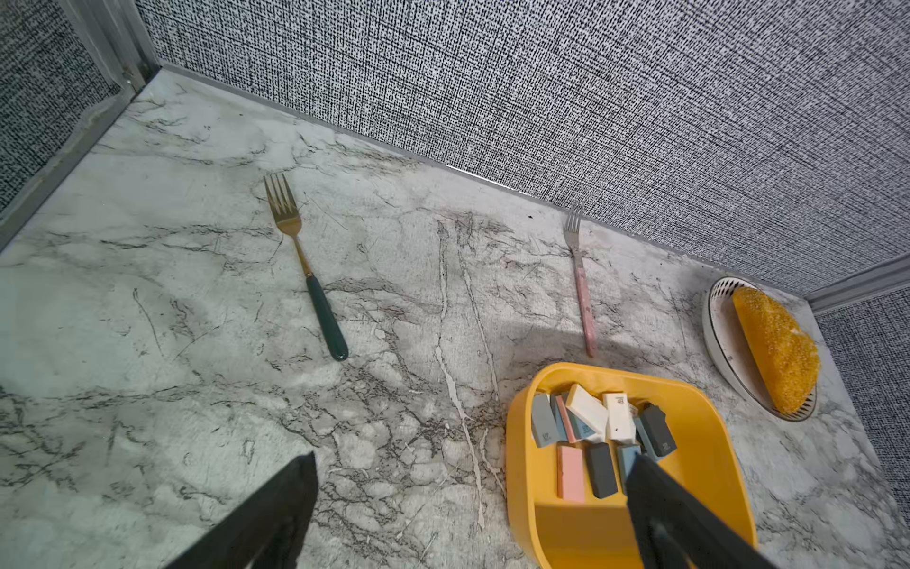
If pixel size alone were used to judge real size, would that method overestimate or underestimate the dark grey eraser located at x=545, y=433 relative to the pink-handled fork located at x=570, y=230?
Overestimate.
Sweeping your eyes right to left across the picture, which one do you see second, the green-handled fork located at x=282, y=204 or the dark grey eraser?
The green-handled fork.
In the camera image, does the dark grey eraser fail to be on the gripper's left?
Yes.
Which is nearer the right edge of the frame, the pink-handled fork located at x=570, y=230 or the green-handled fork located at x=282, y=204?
The pink-handled fork.
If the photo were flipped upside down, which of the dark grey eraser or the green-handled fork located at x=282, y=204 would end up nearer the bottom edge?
The green-handled fork.
